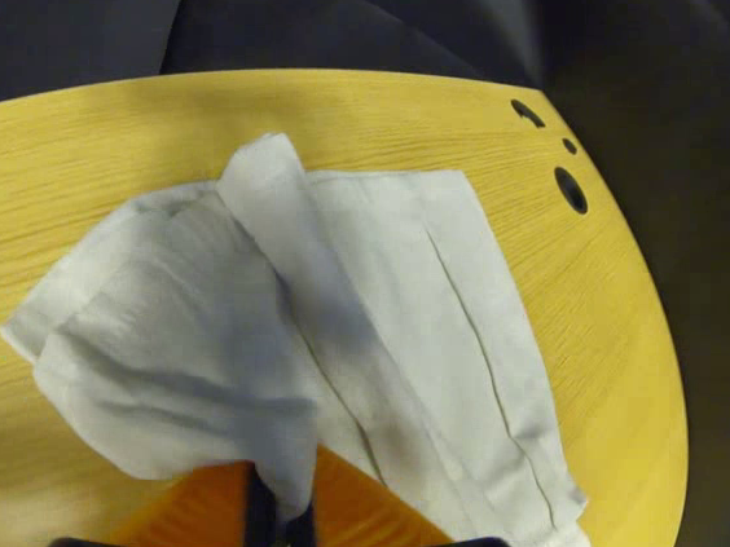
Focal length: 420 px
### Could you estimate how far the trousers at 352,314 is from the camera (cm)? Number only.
16.6

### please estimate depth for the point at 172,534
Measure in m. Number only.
0.073

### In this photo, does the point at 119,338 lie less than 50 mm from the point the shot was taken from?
no

